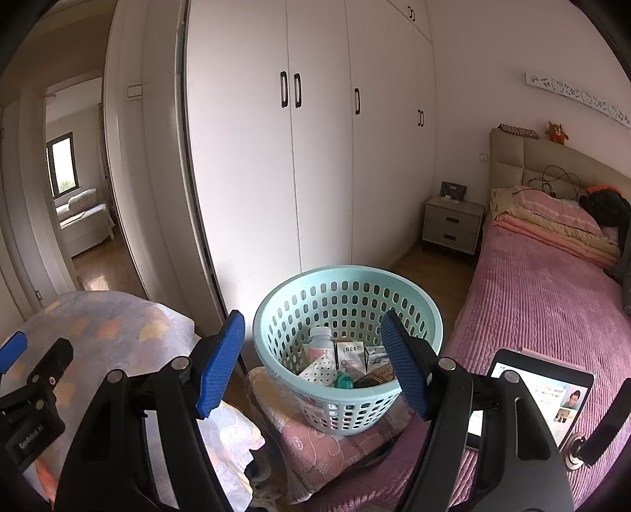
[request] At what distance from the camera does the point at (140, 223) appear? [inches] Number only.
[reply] 35.1
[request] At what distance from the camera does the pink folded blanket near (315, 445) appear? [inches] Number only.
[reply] 14.0
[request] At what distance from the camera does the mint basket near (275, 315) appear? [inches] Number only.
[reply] 14.6
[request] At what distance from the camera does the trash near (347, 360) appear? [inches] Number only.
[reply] 15.7
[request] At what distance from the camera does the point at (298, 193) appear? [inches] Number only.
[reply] 32.4
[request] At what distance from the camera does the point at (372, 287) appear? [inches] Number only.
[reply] 16.8
